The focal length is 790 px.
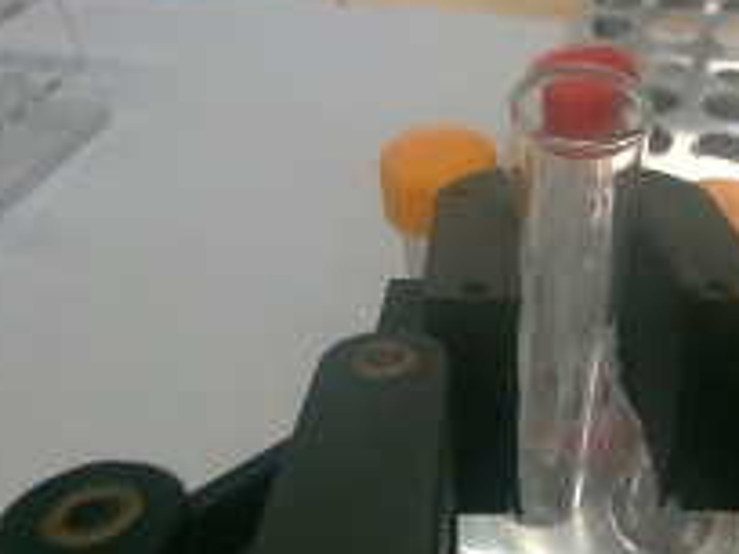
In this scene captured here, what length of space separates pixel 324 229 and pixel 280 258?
22 millimetres

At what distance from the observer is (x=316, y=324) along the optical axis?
0.29m

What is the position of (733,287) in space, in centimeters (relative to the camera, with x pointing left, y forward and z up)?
(-3.6, 7.4, -0.1)

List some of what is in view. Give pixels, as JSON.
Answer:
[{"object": "uncapped clear tube", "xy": [574, 262]}]

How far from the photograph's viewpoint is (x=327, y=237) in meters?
0.33

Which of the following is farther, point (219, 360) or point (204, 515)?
point (219, 360)

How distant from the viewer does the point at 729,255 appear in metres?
0.08

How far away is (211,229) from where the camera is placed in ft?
1.12

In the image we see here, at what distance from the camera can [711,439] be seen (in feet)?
0.26

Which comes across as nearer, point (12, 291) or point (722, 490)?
point (722, 490)

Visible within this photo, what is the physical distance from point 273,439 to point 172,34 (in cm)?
30.6

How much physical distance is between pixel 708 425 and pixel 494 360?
0.02 m

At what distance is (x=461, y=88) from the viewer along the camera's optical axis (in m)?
0.39

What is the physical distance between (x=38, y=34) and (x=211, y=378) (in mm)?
238

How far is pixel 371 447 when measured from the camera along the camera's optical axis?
0.06 metres

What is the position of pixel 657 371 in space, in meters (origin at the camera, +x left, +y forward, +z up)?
(-0.031, 0.082, -0.010)

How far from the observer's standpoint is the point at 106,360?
0.30 metres

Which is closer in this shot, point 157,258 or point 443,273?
point 443,273
